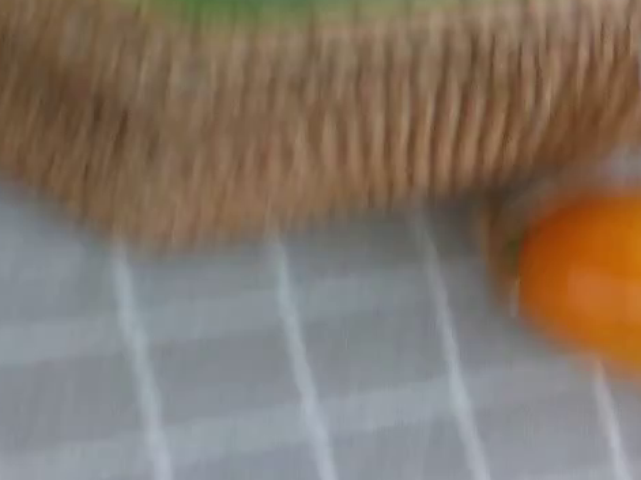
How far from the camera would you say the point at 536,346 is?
40.8 centimetres

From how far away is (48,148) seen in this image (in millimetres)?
338

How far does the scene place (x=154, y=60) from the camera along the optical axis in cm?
26.5

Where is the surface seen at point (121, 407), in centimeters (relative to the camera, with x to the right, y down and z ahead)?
(-6.0, 5.0, 36.9)

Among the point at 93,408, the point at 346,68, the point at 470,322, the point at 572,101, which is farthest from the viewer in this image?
the point at 470,322

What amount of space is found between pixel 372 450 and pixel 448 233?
0.079 metres

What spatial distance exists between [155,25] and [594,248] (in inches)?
6.10

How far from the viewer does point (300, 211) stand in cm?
36.2

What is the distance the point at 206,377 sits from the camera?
37.8 cm

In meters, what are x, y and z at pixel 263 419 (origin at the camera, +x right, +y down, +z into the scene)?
(-0.018, 0.055, 0.378)

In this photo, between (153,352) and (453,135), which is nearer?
(453,135)

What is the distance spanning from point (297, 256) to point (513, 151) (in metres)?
0.082

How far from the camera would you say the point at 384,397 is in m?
0.390

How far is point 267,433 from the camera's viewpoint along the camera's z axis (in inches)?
14.85

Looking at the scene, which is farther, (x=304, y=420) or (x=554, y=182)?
(x=554, y=182)

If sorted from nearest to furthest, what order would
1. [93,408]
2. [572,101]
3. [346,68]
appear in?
[346,68] → [572,101] → [93,408]

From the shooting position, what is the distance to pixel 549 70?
30.5cm

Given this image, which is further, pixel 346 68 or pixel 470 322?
pixel 470 322

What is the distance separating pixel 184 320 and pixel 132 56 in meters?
0.133

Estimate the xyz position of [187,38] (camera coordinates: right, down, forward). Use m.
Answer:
(-0.028, -0.043, 0.261)

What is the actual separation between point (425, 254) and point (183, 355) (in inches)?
3.48

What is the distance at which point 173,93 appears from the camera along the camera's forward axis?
273 mm

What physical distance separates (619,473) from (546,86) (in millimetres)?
153
